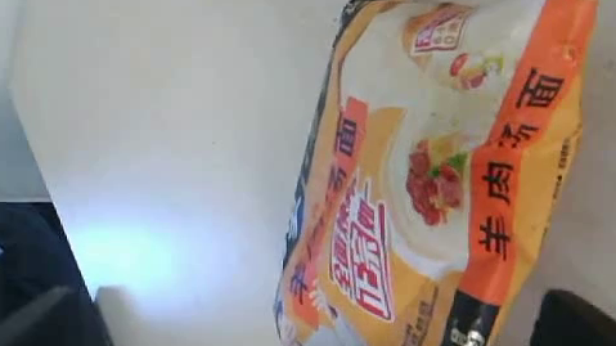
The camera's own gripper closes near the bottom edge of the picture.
To reach the bag at (445,134), the hand has to go right.
In this image, the depth of the bag at (445,134) is roughly 17.3 centimeters.
In the gripper's frame, the bag at (445,134) sits relative to its pointing line, up or down, at 1.9 centimeters up.
